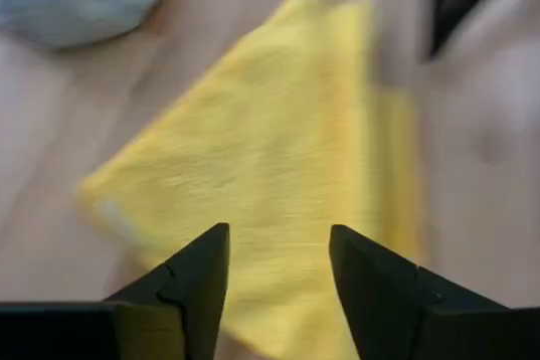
**Right or left: which way to slide the gripper toward the grey-white towel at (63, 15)?**
left

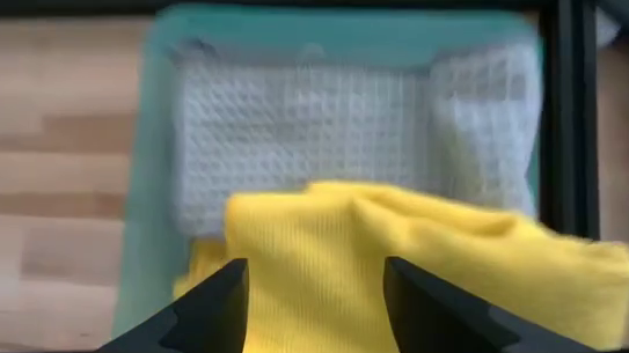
**Right or left: which way to slide the gripper toward the yellow towel at (334, 289)?**
right

